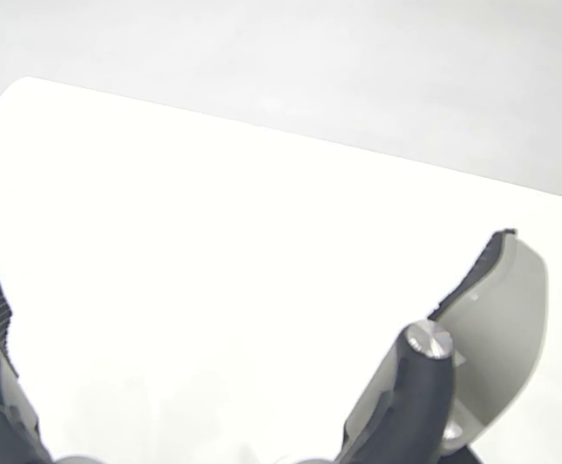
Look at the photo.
Q1. Tell me how far into the scene the spot at (206, 119) sits, measured from the camera. Measure in cm. Leave out the unit.
A1. 50.9

Q2. How far does the spot at (357, 67) lie from the point of view of this shot? Measure in cm. Leave out the unit.
A2. 141.2

Q3. Of the spot at (110, 83) and the spot at (306, 433), which has the smaller depth?
A3. spot at (306, 433)

Q4. how far between the spot at (485, 201) and the spot at (206, 119)
Measure in cm. Leave out the unit.
A4. 32.0

